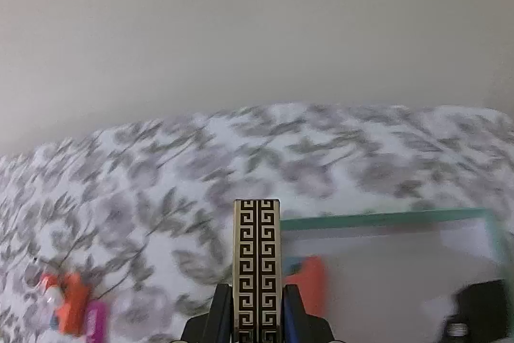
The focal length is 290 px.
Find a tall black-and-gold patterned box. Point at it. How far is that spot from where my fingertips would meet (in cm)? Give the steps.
Where the fingertips would meet: pixel (255, 296), depth ~ 12.9 cm
Tall black-and-gold patterned box: pixel (256, 285), depth ~ 11.6 cm
Ahead = object depth - fingertip depth = 11.6 - 12.9 = -1.3 cm
Right of the fingertips ~ 0.0 cm
Down from the fingertips ~ -0.8 cm
Distance = sqrt(ahead**2 + right**2 + down**2) = sqrt((-1.3)**2 + 0.0**2 + (-0.8)**2) = 1.5 cm
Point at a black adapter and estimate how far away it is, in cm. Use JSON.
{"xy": [480, 314], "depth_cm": 16.9}
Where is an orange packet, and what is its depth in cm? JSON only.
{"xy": [74, 301], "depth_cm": 26.3}
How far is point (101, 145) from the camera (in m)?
0.444
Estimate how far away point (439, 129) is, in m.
0.321
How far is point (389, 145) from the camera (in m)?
0.321
